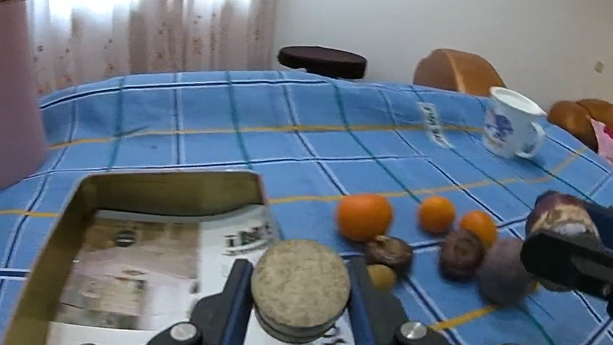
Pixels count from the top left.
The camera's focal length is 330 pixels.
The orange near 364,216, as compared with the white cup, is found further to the left in the image.
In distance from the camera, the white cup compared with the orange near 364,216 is farther.
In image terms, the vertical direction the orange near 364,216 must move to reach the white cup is up.
